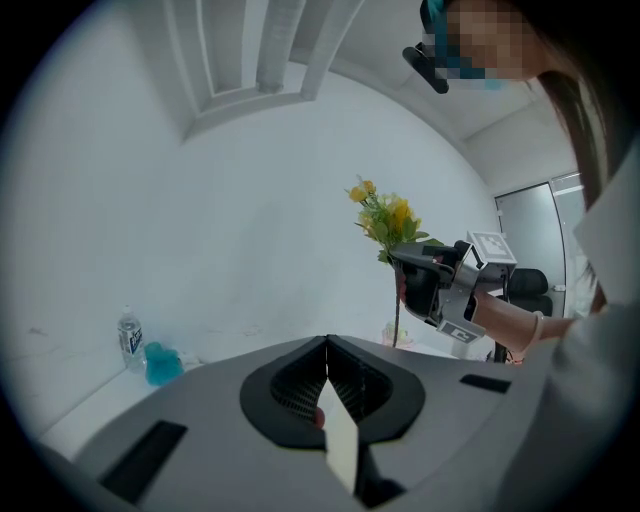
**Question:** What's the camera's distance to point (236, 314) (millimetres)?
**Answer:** 429 millimetres.

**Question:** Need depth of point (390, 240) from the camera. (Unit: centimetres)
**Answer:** 26.7 centimetres.

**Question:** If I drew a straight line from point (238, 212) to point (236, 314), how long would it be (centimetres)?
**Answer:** 33.5 centimetres.

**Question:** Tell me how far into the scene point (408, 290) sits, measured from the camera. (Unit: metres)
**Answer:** 0.219 metres.

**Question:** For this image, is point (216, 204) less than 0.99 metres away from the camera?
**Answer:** Yes.

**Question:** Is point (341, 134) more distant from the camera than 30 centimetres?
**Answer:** Yes.

